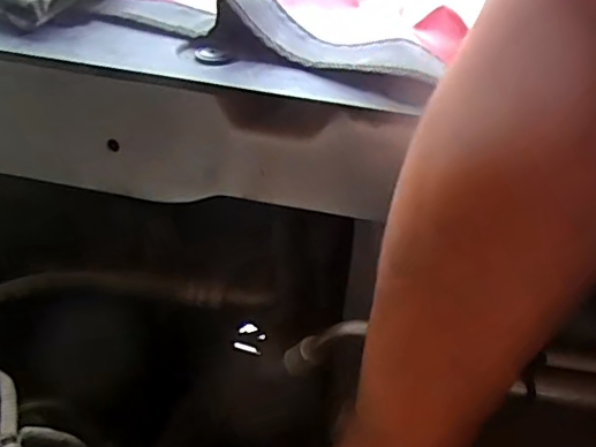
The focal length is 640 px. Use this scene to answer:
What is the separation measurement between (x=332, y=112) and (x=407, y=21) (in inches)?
5.22

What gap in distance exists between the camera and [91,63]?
0.325m

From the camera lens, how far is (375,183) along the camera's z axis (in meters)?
0.328

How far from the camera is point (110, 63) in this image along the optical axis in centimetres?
32.6

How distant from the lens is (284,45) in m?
0.344

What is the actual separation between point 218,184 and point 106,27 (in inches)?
4.35

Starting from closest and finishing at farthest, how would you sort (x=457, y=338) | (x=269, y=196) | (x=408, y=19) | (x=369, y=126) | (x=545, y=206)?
1. (x=545, y=206)
2. (x=457, y=338)
3. (x=369, y=126)
4. (x=269, y=196)
5. (x=408, y=19)

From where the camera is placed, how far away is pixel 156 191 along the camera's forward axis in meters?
0.364

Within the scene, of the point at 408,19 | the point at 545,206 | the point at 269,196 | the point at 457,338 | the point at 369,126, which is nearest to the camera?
the point at 545,206

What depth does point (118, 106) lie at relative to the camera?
341mm

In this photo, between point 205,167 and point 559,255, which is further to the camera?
point 205,167

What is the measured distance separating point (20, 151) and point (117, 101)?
76 mm

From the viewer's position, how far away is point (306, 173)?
13.03 inches

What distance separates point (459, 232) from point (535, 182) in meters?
0.032

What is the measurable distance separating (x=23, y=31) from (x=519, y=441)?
1.132ft

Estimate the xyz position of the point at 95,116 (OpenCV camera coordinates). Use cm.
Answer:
(-10.9, -5.7, 34.9)

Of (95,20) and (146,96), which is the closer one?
(146,96)

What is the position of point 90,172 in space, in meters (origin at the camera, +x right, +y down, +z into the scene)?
(-0.119, -0.029, 0.370)

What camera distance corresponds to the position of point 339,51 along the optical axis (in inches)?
13.78

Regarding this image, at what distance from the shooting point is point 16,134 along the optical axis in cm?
36.6

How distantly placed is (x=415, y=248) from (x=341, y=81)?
0.108 meters

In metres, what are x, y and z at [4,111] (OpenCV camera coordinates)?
(-0.162, -0.061, 0.358)

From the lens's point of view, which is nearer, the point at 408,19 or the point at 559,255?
the point at 559,255
